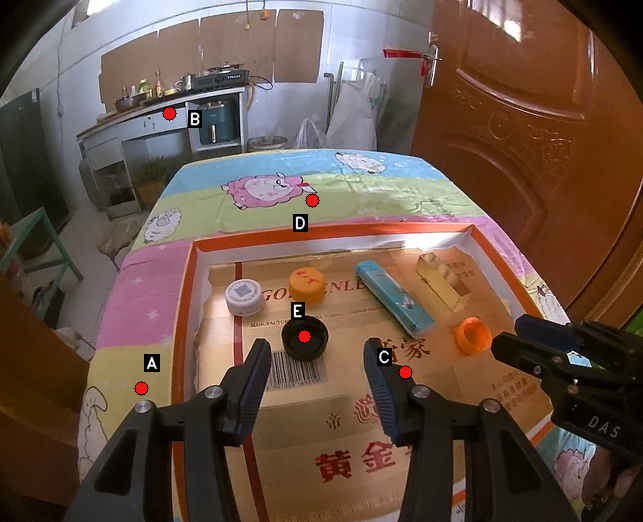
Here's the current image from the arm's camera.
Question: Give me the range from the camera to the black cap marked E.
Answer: 161 mm

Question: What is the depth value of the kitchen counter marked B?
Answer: 969 mm

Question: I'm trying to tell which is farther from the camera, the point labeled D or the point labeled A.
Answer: The point labeled D

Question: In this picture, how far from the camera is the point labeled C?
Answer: 89 mm

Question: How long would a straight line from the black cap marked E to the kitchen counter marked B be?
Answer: 1537 mm

